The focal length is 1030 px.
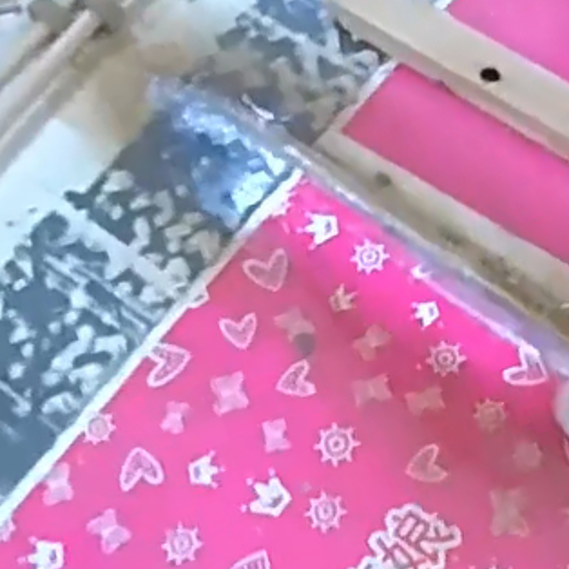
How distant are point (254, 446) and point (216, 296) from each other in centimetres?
7.9

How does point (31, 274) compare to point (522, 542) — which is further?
point (31, 274)

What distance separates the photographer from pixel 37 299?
51.8cm

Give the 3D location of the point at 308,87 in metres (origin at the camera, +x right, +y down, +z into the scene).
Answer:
(0.014, -0.101, 0.549)

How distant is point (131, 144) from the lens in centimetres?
55.0

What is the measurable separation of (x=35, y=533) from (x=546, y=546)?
22.5cm

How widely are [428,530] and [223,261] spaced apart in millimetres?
166

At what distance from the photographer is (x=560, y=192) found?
49.7cm

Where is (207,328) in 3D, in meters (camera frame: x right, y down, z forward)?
(-0.036, 0.022, 0.495)

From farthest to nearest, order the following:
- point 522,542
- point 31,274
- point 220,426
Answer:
point 31,274
point 220,426
point 522,542

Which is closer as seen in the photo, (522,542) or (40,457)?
(522,542)

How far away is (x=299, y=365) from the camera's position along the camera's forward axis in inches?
18.88

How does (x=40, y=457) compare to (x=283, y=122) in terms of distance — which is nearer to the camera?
(x=40, y=457)

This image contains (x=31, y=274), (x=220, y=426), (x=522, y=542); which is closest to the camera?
(x=522, y=542)

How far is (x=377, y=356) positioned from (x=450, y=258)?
60mm

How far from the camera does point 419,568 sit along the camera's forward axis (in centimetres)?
42.7

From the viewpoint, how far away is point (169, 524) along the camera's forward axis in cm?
45.6

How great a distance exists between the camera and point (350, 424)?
18.21 inches

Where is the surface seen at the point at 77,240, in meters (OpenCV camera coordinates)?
(-0.101, -0.021, 0.528)

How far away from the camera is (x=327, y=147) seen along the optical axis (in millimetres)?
531

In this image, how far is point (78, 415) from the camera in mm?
487

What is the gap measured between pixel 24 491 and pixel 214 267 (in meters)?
0.136

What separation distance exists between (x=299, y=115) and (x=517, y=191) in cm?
11.9
